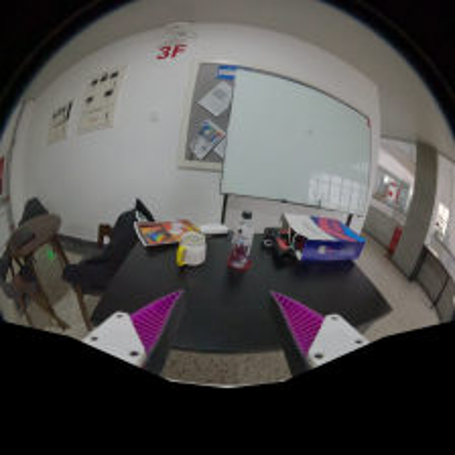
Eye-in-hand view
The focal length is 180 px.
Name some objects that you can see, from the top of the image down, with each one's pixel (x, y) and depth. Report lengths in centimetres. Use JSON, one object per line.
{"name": "gray bulletin board", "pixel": [204, 80], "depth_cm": 108.3}
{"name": "colorful magazine", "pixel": [208, 137], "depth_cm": 131.0}
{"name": "whiteboard", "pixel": [287, 139], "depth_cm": 99.2}
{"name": "white plastic object", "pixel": [208, 228], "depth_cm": 78.1}
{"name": "colorful magazine", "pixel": [167, 230], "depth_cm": 76.4}
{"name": "blue cardboard box", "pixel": [313, 238], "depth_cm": 68.2}
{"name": "clear plastic bottle", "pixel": [242, 240], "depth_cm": 54.8}
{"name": "white mug", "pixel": [191, 250], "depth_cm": 54.0}
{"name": "white plastic object", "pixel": [116, 336], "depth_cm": 6.9}
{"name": "white plastic object", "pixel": [336, 338], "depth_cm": 7.0}

